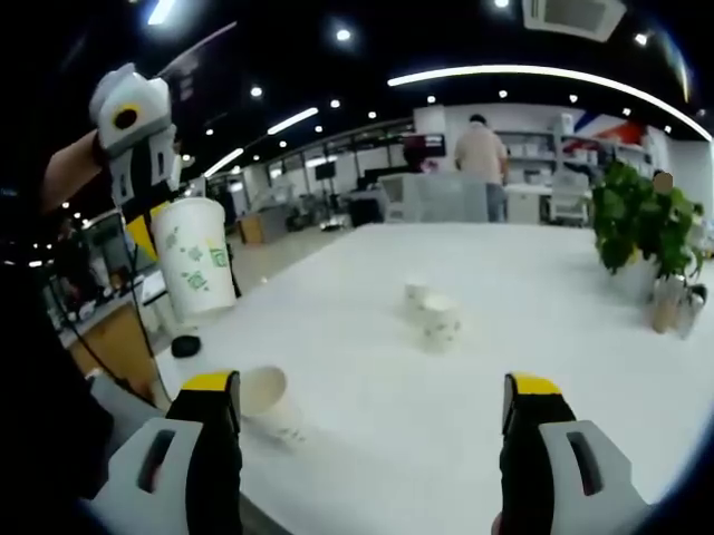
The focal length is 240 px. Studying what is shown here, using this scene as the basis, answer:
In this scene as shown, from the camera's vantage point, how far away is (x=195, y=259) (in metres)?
0.131

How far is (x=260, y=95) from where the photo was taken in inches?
90.15

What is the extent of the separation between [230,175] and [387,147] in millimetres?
3961

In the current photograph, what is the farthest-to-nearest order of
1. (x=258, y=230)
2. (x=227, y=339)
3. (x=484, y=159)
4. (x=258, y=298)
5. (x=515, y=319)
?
(x=258, y=230) > (x=484, y=159) > (x=258, y=298) > (x=227, y=339) > (x=515, y=319)

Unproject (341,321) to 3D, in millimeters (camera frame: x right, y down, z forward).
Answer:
(-55, 102, 477)

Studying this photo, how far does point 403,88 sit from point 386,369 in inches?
197.03

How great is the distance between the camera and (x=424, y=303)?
0.340 meters

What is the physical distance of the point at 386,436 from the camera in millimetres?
229

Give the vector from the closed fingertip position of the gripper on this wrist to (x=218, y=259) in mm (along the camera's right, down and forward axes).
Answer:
(-120, -64, 18)

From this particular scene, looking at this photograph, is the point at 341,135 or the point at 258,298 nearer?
the point at 258,298

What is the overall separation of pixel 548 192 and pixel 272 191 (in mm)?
5315

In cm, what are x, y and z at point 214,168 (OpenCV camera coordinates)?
(-392.8, -263.1, 468.9)

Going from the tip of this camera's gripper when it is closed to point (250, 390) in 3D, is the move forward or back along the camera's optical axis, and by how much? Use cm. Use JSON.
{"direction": "forward", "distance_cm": 8.0}

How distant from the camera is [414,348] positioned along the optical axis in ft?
1.216

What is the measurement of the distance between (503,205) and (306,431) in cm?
285.2

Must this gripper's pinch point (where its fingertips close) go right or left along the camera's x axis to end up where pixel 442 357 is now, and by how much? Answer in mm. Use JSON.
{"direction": "right", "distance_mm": 102}

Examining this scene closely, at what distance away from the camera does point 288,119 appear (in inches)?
152.08

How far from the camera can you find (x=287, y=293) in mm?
647

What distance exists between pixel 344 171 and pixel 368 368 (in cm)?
557.2

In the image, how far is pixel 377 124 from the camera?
478.3cm

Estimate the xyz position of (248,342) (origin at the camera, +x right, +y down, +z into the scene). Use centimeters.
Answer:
(-25.8, 15.2, 44.4)

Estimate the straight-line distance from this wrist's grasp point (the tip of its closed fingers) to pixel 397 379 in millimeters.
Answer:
214

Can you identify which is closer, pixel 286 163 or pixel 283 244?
pixel 283 244

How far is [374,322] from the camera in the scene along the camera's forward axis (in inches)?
17.99

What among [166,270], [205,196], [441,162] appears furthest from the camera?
[441,162]

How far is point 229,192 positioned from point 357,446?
6.290 metres

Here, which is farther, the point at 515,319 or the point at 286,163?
the point at 286,163
